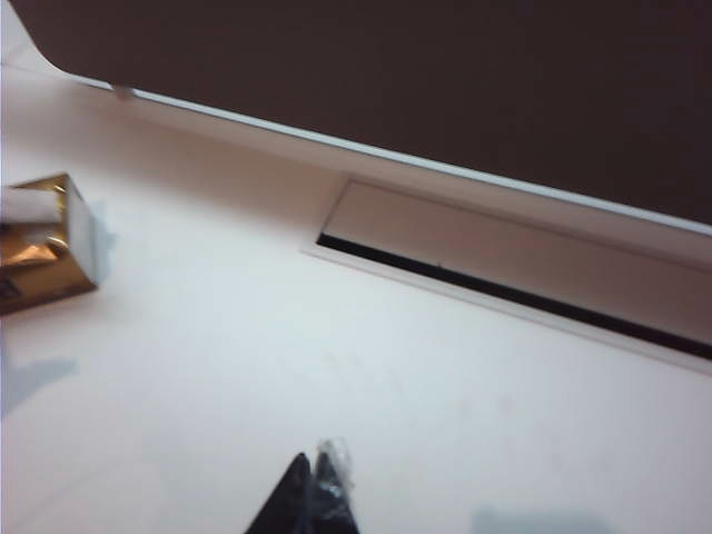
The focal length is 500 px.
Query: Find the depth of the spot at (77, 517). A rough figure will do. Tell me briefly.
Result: 352 millimeters.
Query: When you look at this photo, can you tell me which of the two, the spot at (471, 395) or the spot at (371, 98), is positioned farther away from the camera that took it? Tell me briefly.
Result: It would be the spot at (371, 98).
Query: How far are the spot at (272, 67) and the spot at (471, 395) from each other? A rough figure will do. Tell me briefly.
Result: Looks like 359 millimeters.
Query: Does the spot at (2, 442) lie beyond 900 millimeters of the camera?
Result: no
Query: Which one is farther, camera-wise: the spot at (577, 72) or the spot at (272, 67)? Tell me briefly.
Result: I'd go with the spot at (272, 67).
